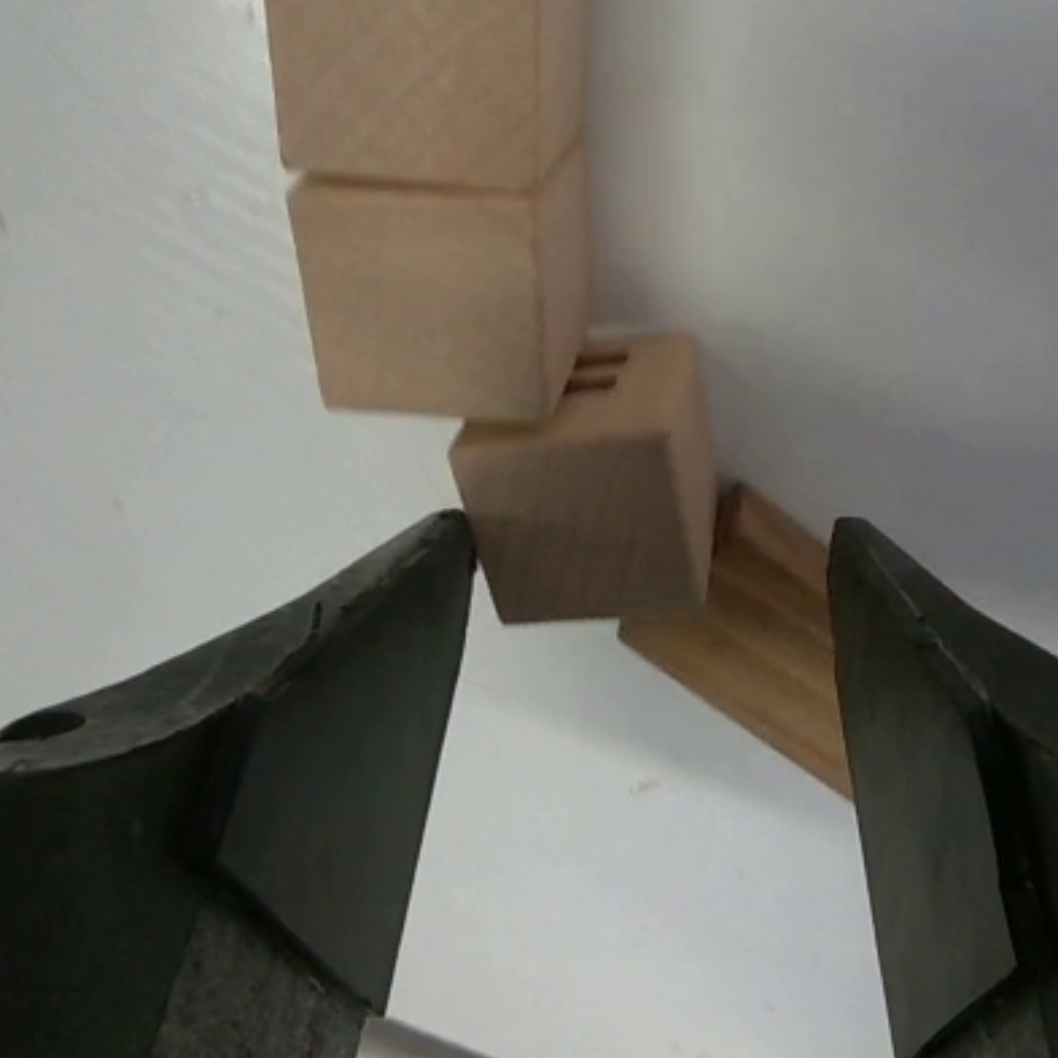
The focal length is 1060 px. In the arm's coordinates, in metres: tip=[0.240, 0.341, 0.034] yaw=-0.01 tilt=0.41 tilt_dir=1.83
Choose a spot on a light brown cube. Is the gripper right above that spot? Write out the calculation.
Light brown cube: at (593, 504)
Where the gripper would land: (645, 543)
Offset right in the picture ≈ -0.005 m
Offset up in the picture ≈ 0.011 m
Picture right, in the arm's axes = (cos(yaw), sin(yaw)) = (cos(-0.01), sin(-0.01)) = (1.000, -0.010)
Picture up, in the arm's axes = (-sin(yaw), cos(yaw)) = (0.010, 1.000)
Move = offset right × picture right + offset up × picture up = -0.005 × (1.000, -0.010) + 0.011 × (0.010, 1.000) = (-0.005, 0.011) m
Target = tip + move = (0.240, 0.341) + (-0.005, 0.011) = (0.235, 0.352) m
Distance to move = √((-0.005)² + 0.011²) = 0.012 m
Lined up (within 0.02 m)? 0.012 < 0.02, so yes
